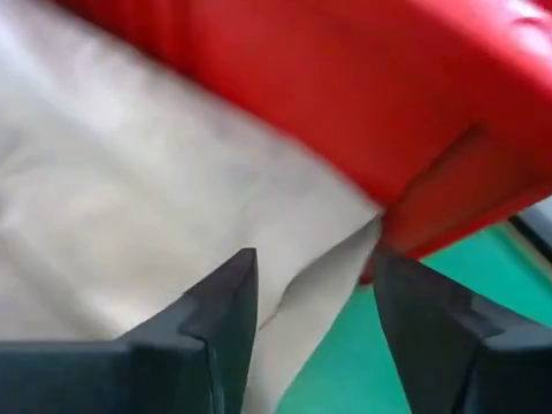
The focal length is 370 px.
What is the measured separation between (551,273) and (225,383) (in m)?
0.33

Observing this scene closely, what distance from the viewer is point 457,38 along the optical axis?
0.269 feet

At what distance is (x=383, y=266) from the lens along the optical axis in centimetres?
9.7

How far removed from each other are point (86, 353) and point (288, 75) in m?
0.14

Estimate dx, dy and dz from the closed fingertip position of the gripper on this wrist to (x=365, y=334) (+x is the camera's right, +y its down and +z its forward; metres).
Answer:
(0.050, 0.067, 0.139)

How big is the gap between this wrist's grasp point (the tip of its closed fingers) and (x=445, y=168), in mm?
66

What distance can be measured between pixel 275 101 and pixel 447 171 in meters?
0.08

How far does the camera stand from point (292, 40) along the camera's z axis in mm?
138

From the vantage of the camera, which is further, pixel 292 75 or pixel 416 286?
pixel 292 75

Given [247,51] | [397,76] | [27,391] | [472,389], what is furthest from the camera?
[247,51]

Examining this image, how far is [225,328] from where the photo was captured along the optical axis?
0.07 m

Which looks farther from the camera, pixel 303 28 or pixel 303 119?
pixel 303 119

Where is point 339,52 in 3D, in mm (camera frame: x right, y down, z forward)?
(22, -54, 128)

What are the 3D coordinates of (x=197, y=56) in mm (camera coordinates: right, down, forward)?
(-40, -76, 188)

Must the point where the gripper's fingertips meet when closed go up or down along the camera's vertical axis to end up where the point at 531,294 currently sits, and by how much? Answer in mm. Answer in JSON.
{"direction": "down", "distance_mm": 51}

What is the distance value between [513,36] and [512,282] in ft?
0.91

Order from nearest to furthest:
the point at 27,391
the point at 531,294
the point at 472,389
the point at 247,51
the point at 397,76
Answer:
the point at 27,391
the point at 472,389
the point at 397,76
the point at 247,51
the point at 531,294

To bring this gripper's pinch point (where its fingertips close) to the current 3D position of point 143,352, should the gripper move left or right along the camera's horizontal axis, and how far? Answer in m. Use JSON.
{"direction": "left", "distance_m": 0.024}

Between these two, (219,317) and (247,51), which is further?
(247,51)

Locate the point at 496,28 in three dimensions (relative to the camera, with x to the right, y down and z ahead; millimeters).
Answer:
(47, -38, 79)

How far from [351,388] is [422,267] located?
0.559ft

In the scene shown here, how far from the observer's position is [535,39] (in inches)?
3.07

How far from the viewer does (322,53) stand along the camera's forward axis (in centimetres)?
13.3

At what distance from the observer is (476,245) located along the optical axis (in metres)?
0.31

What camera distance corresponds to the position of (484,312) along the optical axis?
0.225ft

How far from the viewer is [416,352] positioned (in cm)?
8.1

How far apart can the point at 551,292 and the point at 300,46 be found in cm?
29.5
